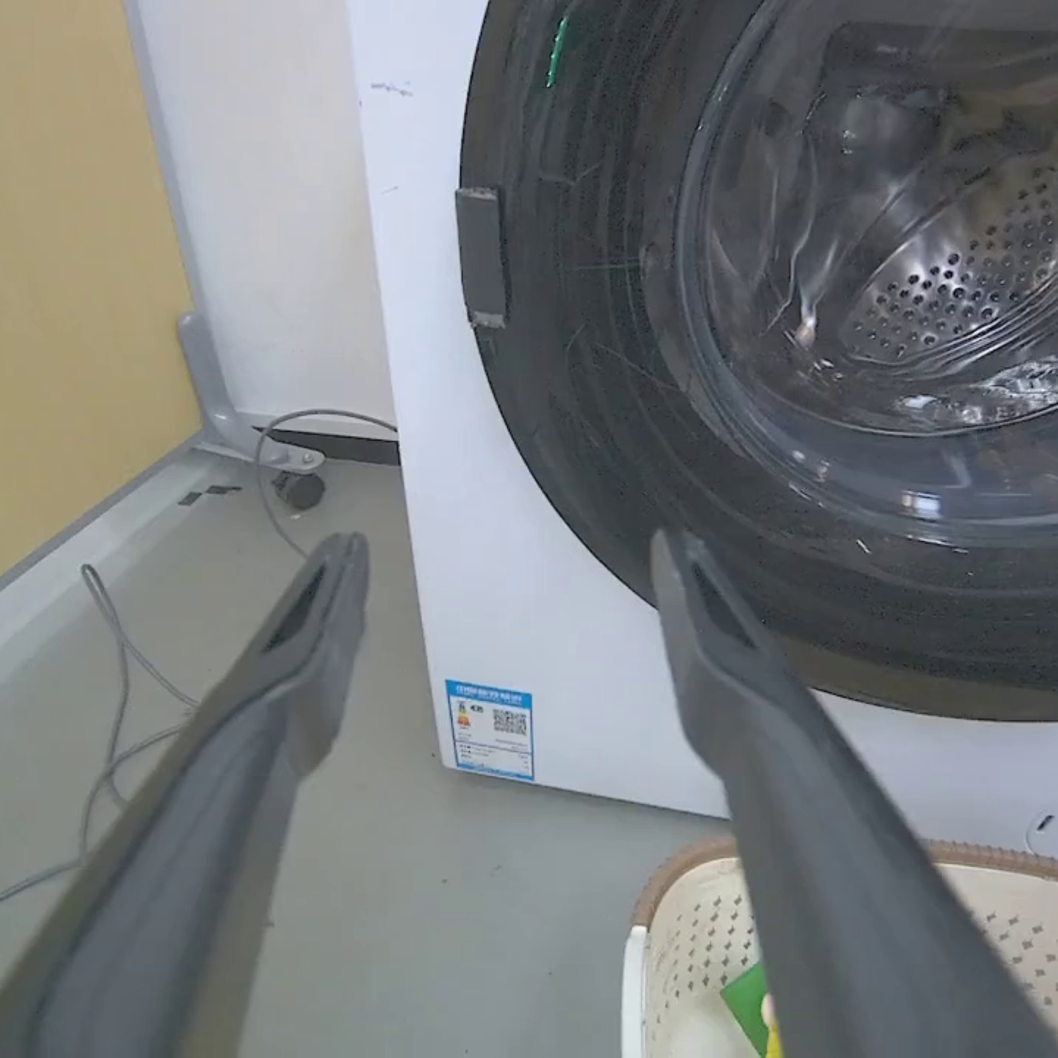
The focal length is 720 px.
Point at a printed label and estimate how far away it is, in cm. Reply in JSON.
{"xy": [494, 739], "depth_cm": 58.5}
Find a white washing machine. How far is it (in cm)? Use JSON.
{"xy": [945, 296], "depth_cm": 37.1}
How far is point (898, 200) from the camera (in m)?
0.35
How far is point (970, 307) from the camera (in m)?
0.37
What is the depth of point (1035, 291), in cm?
36.1
